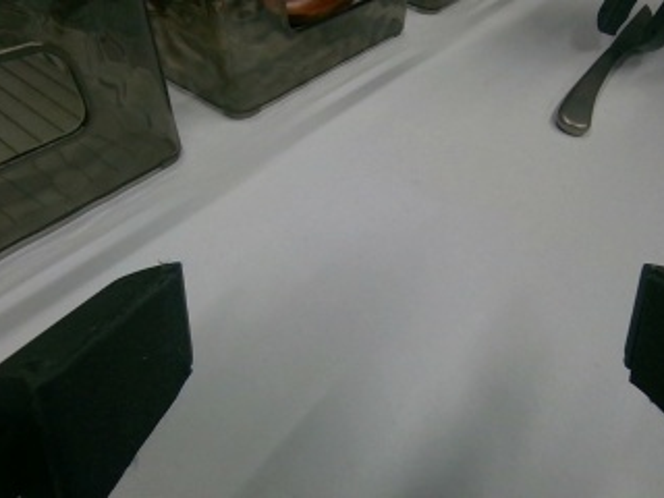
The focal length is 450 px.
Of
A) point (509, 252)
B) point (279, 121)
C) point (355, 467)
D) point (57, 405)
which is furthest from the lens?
point (279, 121)

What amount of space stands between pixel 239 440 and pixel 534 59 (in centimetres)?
28.6

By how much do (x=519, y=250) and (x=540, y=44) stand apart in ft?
0.649

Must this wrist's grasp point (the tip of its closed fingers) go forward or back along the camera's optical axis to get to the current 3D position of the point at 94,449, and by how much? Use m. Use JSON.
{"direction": "back", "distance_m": 0.049}

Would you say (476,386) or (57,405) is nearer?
(57,405)

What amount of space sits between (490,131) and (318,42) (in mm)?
102

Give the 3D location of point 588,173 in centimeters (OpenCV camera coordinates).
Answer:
(12.6, -3.7, 21.2)

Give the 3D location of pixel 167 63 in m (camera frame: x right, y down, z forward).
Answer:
(-0.084, -0.095, 0.236)

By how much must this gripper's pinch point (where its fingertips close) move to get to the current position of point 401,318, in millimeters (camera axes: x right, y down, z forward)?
(6, 17, 45)

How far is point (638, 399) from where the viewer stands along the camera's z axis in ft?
0.454

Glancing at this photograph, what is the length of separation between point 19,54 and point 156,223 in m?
0.068

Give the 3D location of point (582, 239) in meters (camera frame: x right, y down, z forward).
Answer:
(0.107, -0.004, 0.183)

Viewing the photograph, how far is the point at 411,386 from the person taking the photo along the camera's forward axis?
0.462 feet

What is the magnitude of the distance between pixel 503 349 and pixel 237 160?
139 millimetres

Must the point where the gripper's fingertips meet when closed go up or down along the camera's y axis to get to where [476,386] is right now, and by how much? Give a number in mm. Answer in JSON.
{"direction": "down", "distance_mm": 37}

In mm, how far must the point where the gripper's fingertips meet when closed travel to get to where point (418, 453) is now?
54

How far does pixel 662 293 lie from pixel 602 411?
0.264 feet

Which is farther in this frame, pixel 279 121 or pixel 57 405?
pixel 279 121

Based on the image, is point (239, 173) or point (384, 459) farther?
point (239, 173)

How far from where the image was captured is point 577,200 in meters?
0.199

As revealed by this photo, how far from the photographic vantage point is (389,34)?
28.6cm

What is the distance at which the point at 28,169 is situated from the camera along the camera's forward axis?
0.522 feet

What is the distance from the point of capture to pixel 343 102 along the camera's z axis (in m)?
0.244

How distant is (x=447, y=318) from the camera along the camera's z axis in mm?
157

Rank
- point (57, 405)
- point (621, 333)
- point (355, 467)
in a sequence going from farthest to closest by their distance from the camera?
point (621, 333) > point (355, 467) > point (57, 405)

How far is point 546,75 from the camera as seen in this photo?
27.2cm

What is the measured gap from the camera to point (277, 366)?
145 millimetres
